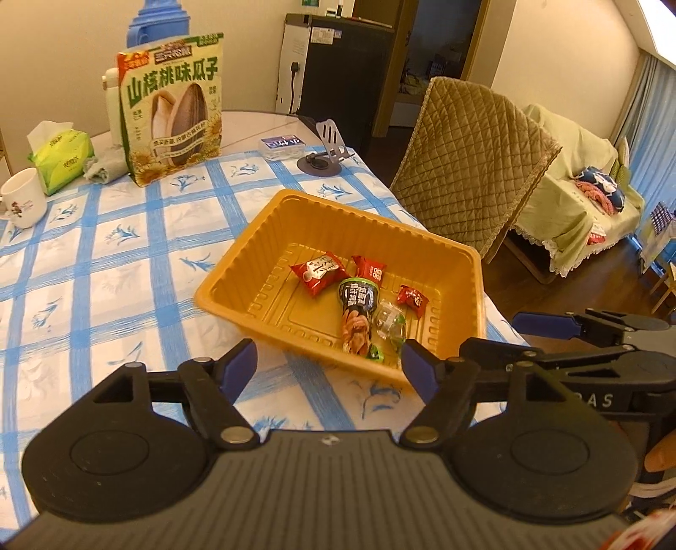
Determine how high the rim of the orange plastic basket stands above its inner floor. around 6.5 cm
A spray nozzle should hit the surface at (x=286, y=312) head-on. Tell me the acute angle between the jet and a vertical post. around 1 deg
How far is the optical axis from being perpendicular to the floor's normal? around 46 deg
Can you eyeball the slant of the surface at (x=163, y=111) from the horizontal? around 89 deg
